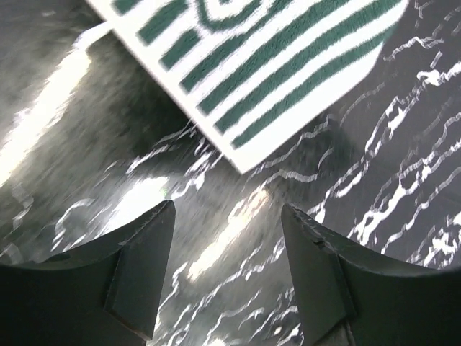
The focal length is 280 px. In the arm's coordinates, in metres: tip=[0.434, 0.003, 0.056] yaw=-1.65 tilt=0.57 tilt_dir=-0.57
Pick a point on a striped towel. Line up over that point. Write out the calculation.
Striped towel: at (252, 68)
Where the gripper would land: (209, 181)
Gap right in the image ≈ 0.024 m
Gap up in the image ≈ 0.071 m
Image right, in the arm's axes = (cos(yaw), sin(yaw)) = (cos(-1.65), sin(-1.65)) = (-0.079, -0.997)
Image up, in the arm's axes = (-sin(yaw), cos(yaw)) = (0.997, -0.079)
Move = gap right × image right + gap up × image up = 0.024 × (-0.079, -0.997) + 0.071 × (0.997, -0.079) = (0.069, -0.030) m
New position = tip + move = (0.434, 0.003) + (0.069, -0.030) = (0.503, -0.027) m
Distance to move = √(0.069² + (-0.030)²) = 0.075 m
Lined up to begin with (within 0.02 m)? 0.075 ≥ 0.02, so no
